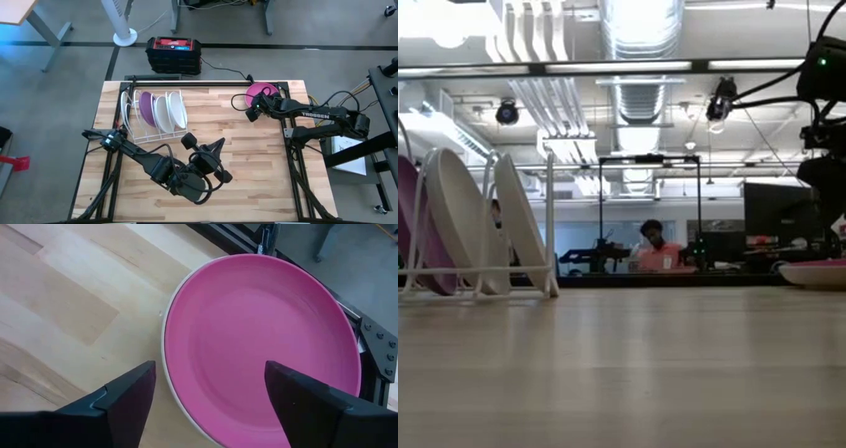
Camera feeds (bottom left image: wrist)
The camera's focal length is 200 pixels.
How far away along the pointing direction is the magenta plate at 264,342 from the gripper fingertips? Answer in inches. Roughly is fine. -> 4in
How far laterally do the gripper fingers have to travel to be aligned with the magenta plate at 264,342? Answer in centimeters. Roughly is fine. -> right 6cm
